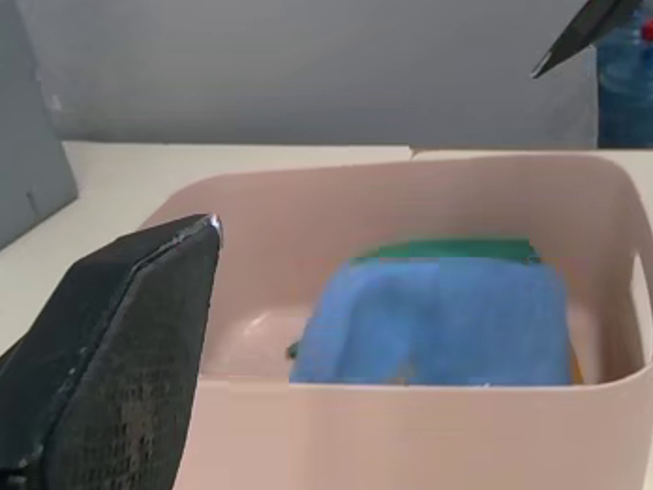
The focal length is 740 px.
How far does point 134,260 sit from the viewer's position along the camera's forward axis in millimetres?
81

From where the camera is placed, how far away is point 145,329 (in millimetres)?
78

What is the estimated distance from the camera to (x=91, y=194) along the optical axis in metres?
0.723

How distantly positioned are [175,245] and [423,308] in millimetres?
277

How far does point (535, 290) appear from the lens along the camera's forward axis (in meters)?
0.350

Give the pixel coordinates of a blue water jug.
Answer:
[652,79]

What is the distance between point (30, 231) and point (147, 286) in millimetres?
645

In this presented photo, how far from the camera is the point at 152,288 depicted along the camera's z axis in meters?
0.080

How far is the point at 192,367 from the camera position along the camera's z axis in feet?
0.304

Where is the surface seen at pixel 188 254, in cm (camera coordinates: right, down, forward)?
(-1.6, 0.1, 9.1)

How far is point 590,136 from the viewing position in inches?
26.60

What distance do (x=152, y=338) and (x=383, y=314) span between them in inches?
11.18

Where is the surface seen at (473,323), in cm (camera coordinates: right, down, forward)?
(6.7, 3.5, 34.3)

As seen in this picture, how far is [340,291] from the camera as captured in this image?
37.8 centimetres

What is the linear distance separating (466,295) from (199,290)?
272 millimetres
